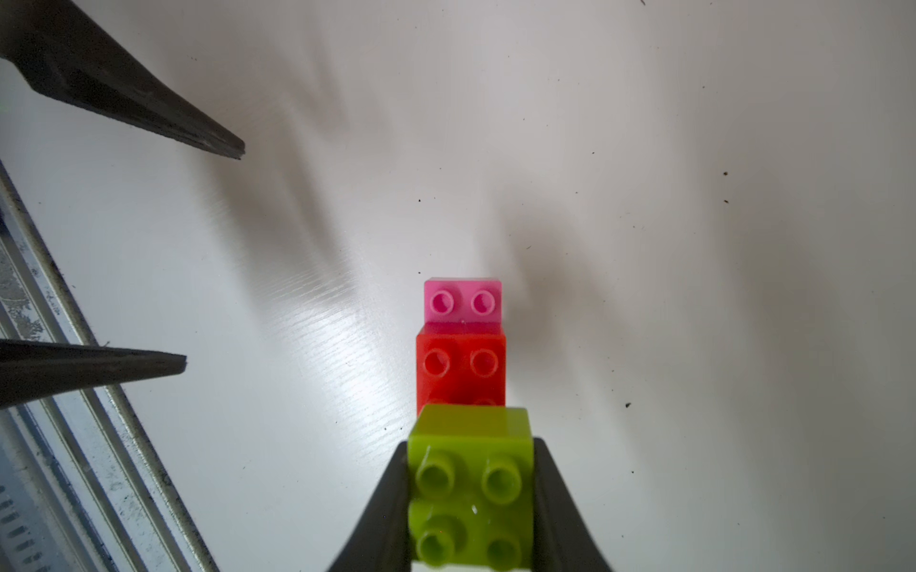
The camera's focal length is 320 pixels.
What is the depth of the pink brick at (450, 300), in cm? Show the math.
Real size ≈ 2.7 cm
Edges: (424, 300), (501, 300)
Size in the image = 501 − 424 = 77 px
Distance from the camera = focal length × real size ÷ size in the image = 320 × 2.7 ÷ 77 = 11.2 cm
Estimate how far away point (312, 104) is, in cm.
21.6
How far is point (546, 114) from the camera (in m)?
0.217
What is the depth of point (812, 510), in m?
0.238
